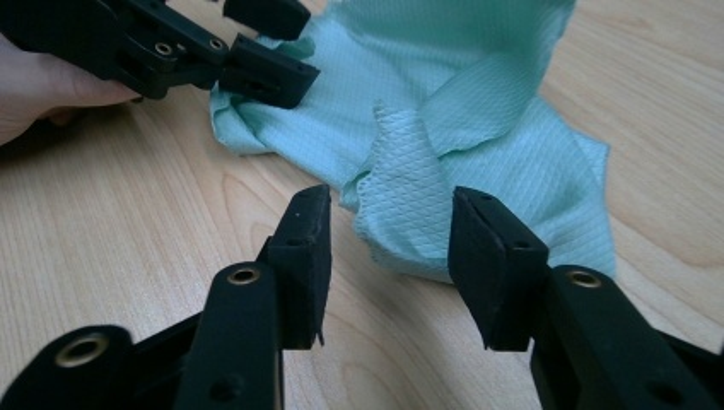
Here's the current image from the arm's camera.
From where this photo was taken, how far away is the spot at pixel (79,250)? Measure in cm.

That's 15.2 cm.

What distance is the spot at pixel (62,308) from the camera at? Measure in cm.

I'd estimate 14.0 cm.

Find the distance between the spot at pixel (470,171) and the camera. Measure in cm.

14.7 cm or so.

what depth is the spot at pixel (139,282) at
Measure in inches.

About 5.6 in from the camera.

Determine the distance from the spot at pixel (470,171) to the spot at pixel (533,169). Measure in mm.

About 23 mm.

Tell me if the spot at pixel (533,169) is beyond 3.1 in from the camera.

yep

